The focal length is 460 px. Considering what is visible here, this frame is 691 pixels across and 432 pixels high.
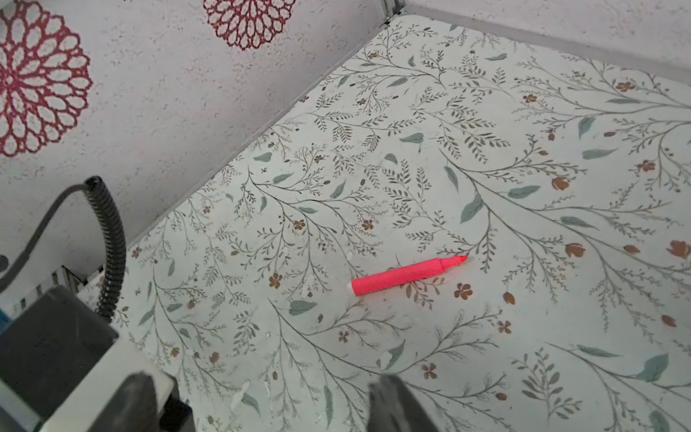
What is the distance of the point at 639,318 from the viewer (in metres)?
0.430

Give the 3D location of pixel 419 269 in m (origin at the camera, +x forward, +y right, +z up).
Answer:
(0.496, 0.070, -0.047)

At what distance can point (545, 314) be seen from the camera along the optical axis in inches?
17.74

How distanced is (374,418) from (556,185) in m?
0.472

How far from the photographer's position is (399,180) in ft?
1.909

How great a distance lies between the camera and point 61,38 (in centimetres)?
53.1

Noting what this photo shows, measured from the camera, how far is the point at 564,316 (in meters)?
0.446

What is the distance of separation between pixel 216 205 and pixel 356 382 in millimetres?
323

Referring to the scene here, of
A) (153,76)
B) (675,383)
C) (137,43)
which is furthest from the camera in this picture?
(153,76)

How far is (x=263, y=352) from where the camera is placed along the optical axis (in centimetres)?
50.7

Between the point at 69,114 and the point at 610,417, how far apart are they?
670 mm

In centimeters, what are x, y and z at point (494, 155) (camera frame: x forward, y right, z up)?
(56.1, 16.7, 7.0)

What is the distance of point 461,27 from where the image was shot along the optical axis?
71.8cm

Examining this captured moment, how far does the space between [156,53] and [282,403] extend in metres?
0.479

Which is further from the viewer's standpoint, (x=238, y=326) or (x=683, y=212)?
(x=238, y=326)

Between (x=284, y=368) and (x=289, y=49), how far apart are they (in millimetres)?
508

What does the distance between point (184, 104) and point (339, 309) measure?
407mm

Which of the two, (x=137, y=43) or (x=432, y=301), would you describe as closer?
(x=432, y=301)

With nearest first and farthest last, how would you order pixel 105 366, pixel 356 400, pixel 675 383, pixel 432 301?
pixel 105 366 → pixel 675 383 → pixel 356 400 → pixel 432 301

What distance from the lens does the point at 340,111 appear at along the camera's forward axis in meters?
0.693

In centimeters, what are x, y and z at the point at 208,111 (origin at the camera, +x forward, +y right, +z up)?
(72.8, -23.3, 16.6)

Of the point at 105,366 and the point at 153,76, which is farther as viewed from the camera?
the point at 153,76

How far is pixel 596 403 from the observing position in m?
0.407
